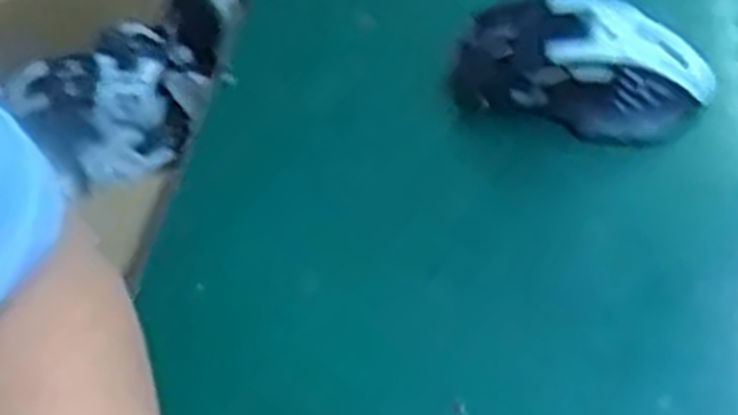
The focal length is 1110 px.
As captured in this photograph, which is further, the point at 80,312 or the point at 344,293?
the point at 344,293

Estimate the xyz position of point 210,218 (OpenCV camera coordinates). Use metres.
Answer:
(-0.063, 0.004, 0.464)

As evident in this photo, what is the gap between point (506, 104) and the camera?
1.637 feet

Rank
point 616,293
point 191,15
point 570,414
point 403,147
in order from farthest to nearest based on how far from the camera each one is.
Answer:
point 191,15
point 403,147
point 616,293
point 570,414

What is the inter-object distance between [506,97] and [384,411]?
166 mm

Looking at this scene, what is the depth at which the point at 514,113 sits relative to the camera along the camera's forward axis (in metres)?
0.500

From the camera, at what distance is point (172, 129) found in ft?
3.183

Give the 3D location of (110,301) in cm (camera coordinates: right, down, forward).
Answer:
(-7.9, 2.9, 35.6)

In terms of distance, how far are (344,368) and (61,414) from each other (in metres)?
0.119

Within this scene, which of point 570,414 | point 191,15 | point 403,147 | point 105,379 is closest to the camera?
point 105,379

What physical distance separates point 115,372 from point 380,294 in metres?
0.124

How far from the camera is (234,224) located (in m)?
0.461

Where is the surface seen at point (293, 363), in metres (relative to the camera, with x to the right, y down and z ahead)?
(-0.027, 0.058, 0.423)

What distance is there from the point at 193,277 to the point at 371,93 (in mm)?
119

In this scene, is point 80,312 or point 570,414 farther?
point 570,414

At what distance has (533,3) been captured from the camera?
1.708 ft

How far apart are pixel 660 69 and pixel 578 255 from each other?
10.1 centimetres

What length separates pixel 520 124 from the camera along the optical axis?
49.8 cm

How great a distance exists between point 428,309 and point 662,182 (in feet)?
0.420

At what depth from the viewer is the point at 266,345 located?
0.431 m

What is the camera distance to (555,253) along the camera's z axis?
1.479ft

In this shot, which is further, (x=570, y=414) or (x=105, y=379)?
(x=570, y=414)

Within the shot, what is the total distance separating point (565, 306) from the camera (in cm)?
42.9
